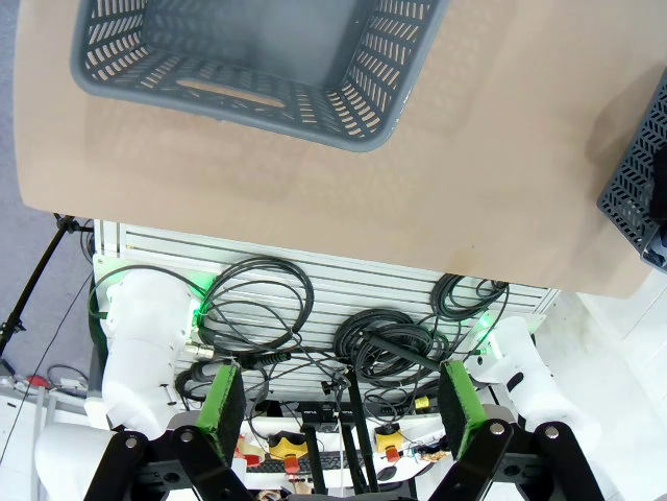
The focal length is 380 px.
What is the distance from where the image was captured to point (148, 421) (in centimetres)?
44.3

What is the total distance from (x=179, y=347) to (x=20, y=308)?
18.32 inches

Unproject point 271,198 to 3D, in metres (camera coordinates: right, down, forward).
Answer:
(-0.067, -0.059, 0.410)

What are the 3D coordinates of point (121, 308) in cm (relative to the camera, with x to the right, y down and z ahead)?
(-34.5, 9.1, 54.6)

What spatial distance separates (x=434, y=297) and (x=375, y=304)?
12.5cm

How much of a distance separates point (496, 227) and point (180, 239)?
48.6cm

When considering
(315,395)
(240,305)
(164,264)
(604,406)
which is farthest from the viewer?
(604,406)

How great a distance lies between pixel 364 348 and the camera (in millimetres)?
779

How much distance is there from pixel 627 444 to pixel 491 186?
1730 mm

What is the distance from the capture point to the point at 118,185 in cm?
36.4

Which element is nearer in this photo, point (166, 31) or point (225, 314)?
point (166, 31)

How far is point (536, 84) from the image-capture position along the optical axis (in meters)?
0.365

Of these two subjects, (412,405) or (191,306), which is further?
(412,405)

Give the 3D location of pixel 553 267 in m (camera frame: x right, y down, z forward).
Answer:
(0.381, 0.026, 0.573)

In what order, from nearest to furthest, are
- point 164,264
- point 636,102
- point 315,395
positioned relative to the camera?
point 636,102
point 164,264
point 315,395

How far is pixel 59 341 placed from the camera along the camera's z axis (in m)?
1.620

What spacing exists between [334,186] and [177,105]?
22.6 cm

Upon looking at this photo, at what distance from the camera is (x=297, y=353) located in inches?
31.94

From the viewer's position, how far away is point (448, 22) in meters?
0.315

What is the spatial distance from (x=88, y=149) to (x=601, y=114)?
637mm

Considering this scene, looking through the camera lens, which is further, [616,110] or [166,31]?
[616,110]

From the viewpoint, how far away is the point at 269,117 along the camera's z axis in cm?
23.4

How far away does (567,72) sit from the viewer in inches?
14.10
